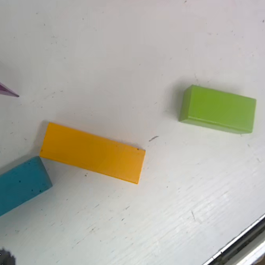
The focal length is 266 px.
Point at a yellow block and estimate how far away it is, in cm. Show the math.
Location: (92, 152)
Edge pixels: (43, 139), (142, 166)
Size in the image = √((142 - 43)² + (166 - 139)²) = 103 px
Physical size ≈ 9.0 cm
Distance = focal length · physical size / size in the image = 266 · 9.0 / 103 = 23.2 cm
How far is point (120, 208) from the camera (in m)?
0.246
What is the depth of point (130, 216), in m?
0.246
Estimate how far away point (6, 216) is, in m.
0.236
